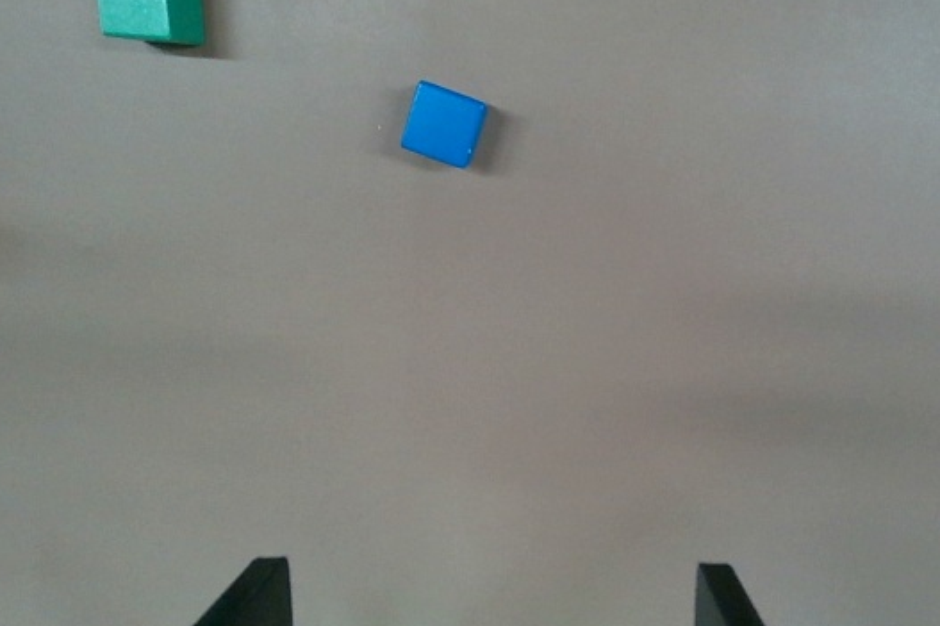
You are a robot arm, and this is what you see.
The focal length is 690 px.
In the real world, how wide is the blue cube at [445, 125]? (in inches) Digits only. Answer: 2.0
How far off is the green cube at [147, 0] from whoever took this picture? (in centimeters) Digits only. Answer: 46.9
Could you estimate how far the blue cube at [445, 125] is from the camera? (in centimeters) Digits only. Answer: 49.4
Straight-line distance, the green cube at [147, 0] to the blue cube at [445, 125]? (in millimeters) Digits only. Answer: 218
